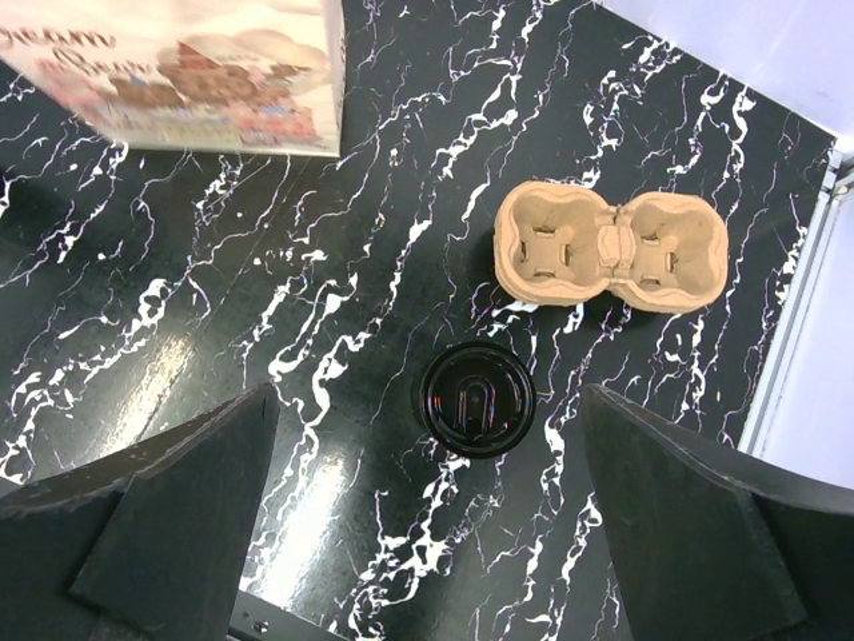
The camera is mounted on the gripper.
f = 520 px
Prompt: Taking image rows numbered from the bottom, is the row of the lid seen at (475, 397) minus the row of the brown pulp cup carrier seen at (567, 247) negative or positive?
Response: negative

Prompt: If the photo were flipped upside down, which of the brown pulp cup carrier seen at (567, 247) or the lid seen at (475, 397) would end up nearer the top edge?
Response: the lid

